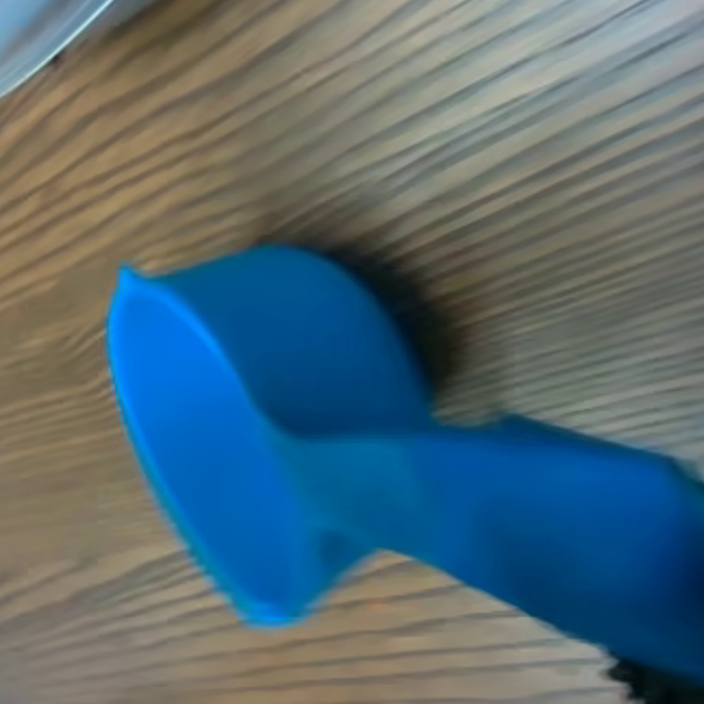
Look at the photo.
**Question:** sideways and vertical correction to aim the gripper at the blue scoop?
**Answer:** 1.4cm left / 0.6cm up

**Question:** How far forward must the end effector still travel before its fingertips draw even with the blue scoop?
**Answer:** 6.7cm

